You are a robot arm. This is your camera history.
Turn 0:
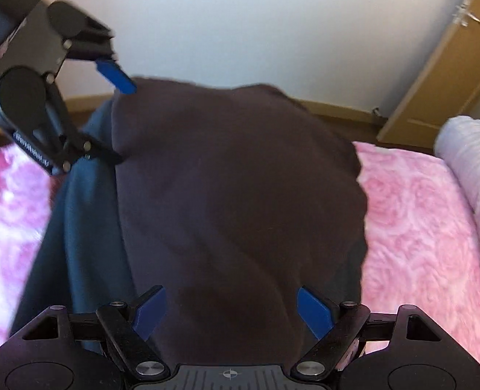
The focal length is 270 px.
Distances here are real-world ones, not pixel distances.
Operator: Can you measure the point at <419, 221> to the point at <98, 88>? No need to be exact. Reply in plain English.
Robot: The real-world distance between the point at <419, 221> and the point at <98, 88> is approximately 1178 mm.
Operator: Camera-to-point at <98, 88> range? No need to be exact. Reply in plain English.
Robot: The camera sees the point at <98, 88> at a depth of 992 mm.
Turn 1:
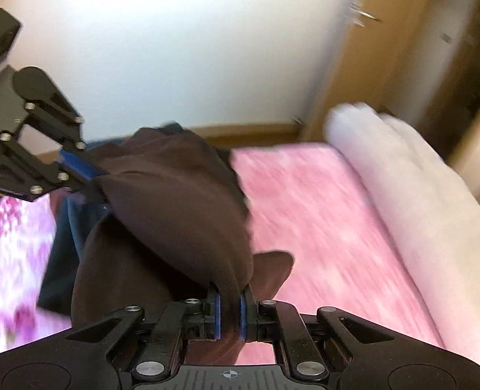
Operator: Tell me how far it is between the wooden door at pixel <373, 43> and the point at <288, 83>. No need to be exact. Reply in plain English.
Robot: In the real scene, the wooden door at pixel <373, 43> and the point at <288, 83> are separated by 613 mm, point to point.
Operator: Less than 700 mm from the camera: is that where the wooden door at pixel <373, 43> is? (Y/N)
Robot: N
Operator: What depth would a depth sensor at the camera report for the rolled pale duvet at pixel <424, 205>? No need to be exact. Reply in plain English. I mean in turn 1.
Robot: The camera is separated from the rolled pale duvet at pixel <424, 205> by 488 mm.
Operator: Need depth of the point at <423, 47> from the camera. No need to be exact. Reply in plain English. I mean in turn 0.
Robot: The camera sees the point at <423, 47> at a depth of 1002 mm.
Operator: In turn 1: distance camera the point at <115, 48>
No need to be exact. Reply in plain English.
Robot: The point at <115, 48> lies at roughly 969 mm from the camera.
